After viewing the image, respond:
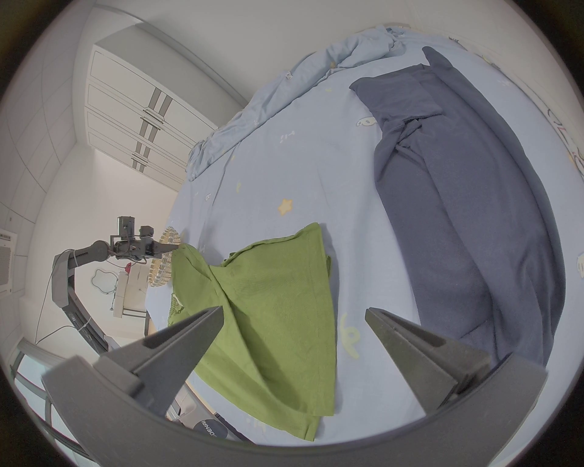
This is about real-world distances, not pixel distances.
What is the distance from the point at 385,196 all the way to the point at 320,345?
20.2 cm

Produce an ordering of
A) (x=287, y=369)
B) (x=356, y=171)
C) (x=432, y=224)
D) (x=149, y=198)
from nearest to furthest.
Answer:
(x=432, y=224), (x=287, y=369), (x=356, y=171), (x=149, y=198)

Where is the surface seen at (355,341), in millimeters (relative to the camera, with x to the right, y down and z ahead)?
(70, 119, 146)

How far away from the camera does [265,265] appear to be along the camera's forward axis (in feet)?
0.771

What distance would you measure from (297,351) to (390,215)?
0.684 ft

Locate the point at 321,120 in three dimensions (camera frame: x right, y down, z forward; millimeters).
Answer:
(73, -276, 330)

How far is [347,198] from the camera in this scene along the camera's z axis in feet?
0.716

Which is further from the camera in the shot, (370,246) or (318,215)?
(318,215)

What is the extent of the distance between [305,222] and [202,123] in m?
1.439

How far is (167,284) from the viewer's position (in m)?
0.578

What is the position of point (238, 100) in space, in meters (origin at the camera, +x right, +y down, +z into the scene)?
(-0.542, -1.352, 1.259)

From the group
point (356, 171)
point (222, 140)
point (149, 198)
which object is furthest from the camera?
point (149, 198)

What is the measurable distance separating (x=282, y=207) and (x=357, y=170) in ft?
0.480

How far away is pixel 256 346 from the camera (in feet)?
0.693

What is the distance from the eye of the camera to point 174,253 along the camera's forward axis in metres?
0.394

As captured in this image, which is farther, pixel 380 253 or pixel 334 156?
pixel 334 156

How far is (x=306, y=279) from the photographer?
0.200 m

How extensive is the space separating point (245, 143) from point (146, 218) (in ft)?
8.449

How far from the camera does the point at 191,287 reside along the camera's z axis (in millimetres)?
323

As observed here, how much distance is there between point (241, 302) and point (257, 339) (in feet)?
0.227

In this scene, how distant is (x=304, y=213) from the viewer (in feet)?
0.847

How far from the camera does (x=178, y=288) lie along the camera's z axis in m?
0.344

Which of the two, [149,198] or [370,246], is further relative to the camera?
[149,198]
